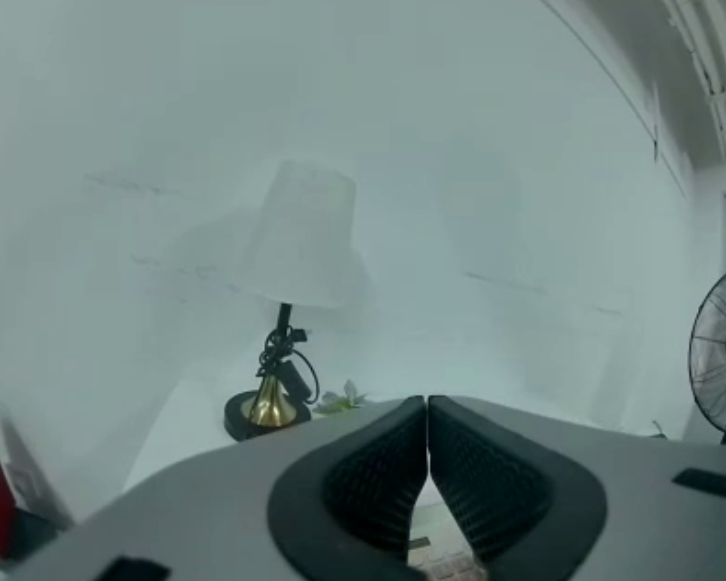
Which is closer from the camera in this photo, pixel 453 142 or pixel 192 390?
pixel 192 390

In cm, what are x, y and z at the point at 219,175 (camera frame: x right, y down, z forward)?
(-24.6, -18.6, 43.2)

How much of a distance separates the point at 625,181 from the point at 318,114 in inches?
49.31

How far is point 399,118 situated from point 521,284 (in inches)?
20.63

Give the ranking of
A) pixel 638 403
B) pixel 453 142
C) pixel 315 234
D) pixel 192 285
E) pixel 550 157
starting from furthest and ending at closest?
pixel 638 403, pixel 550 157, pixel 453 142, pixel 192 285, pixel 315 234

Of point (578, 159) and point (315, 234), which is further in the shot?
point (578, 159)

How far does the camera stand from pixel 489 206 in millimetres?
605

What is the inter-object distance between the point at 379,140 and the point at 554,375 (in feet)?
2.954

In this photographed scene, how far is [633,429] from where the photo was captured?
1.183m

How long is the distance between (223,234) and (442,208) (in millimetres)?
431

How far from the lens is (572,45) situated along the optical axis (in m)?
0.615

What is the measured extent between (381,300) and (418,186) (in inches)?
9.80

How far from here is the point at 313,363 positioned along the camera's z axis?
21.02 inches

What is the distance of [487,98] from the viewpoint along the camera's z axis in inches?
21.82

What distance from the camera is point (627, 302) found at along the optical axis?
2.991 feet

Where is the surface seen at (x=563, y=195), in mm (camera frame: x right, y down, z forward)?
(610, -290, 681)

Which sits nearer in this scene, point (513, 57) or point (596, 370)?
point (513, 57)

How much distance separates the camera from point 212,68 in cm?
38.6

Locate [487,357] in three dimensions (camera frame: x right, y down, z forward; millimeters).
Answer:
(321, 182, 670)

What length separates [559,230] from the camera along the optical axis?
696mm

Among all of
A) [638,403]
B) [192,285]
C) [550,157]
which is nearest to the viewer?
[192,285]

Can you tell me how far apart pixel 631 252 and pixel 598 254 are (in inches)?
13.34

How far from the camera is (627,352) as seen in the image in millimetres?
976
